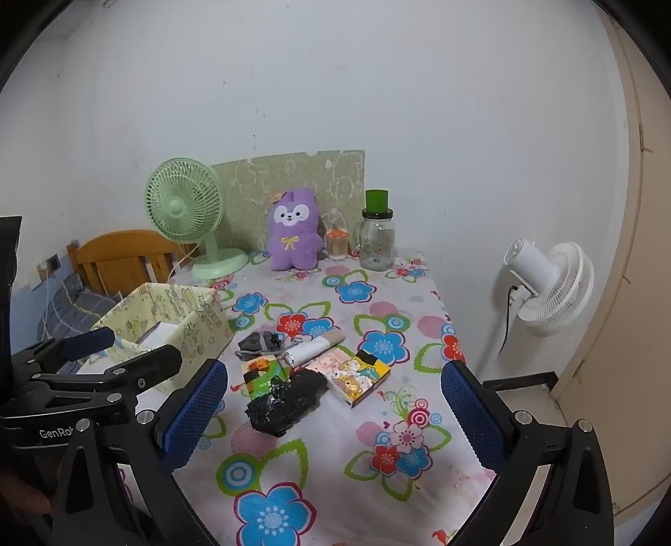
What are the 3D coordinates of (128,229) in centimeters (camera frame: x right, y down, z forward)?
(-83.0, -23.3, 77.8)

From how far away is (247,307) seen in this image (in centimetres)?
50.4

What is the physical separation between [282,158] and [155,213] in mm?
364

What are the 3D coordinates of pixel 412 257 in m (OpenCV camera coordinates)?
(0.211, -0.081, 0.670)

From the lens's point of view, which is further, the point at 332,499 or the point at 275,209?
the point at 275,209

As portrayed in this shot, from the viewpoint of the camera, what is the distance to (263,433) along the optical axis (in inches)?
10.40

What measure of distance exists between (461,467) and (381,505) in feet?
0.32

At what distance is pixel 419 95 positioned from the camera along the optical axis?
50.5 cm

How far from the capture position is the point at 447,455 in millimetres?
222

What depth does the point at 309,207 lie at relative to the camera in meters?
0.63

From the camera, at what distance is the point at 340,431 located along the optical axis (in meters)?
0.27

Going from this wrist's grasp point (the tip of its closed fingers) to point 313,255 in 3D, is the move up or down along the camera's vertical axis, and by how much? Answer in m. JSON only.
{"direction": "up", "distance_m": 0.116}

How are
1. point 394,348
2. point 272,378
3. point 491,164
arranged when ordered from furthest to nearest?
point 491,164
point 394,348
point 272,378

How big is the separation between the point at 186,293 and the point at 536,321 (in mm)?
793

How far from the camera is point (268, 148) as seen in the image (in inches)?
24.43

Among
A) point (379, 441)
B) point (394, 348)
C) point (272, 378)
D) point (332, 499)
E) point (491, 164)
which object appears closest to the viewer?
point (332, 499)

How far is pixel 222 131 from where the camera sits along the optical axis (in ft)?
1.96

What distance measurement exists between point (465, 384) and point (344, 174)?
2.139 ft

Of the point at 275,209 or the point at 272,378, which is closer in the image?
the point at 272,378

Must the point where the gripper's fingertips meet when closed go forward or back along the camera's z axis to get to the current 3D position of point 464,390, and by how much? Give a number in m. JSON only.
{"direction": "back", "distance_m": 0.044}

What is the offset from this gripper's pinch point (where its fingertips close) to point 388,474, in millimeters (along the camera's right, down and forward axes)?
(55, 157, 84)

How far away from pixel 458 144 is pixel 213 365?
0.73 metres

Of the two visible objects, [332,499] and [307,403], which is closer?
[332,499]

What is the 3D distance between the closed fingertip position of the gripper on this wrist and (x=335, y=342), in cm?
26.8

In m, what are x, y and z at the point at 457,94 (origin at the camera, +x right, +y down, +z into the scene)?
(0.329, -0.513, 0.485)

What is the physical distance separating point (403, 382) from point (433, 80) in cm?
70.8

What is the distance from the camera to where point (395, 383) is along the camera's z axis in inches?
12.78
